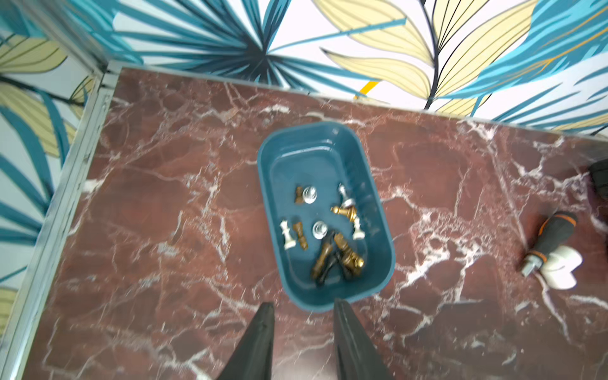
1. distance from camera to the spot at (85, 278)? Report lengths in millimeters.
302 mm.
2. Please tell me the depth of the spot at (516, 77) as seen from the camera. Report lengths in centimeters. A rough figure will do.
38 cm.
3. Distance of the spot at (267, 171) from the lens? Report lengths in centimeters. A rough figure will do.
36 cm.
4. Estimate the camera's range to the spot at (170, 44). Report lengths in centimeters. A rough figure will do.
37 cm.
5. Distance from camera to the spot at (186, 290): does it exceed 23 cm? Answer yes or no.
Yes.
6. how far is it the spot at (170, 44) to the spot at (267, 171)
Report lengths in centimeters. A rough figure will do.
27 cm.
